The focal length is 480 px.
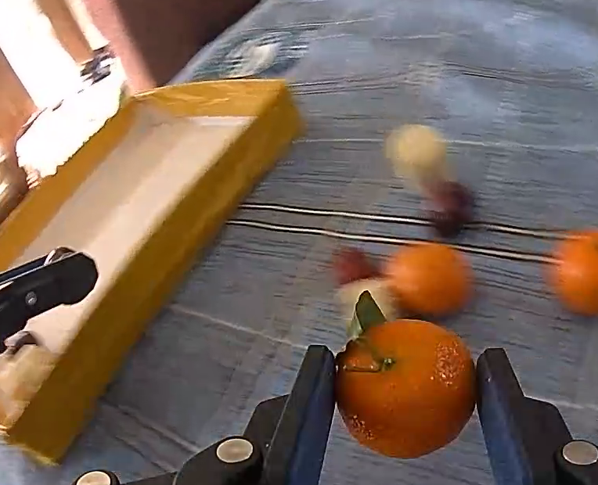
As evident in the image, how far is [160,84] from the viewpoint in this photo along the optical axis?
146.8cm

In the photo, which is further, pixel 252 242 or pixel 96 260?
pixel 96 260

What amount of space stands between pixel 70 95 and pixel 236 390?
2.775 m

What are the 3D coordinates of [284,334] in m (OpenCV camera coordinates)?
(-0.008, 0.047, 0.245)

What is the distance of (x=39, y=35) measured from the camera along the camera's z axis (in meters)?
2.822

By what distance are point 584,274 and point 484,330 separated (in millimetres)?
52

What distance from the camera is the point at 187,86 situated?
0.442 m

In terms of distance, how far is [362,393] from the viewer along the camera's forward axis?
0.338 feet

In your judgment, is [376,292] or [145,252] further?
[145,252]

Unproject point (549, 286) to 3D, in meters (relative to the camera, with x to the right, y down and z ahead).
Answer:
(0.112, 0.021, 0.196)

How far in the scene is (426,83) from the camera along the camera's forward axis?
0.346 metres

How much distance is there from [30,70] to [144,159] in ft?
10.400

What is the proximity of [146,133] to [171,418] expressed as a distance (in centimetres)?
33.7

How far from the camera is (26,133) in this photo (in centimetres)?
239.3

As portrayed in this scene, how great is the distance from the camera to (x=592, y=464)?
0.063 meters

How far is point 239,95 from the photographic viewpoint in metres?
0.404

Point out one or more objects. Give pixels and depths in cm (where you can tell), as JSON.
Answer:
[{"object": "green leaf", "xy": [369, 313]}, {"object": "tray", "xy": [221, 195], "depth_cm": 31.6}]

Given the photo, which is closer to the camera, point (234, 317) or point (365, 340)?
point (365, 340)
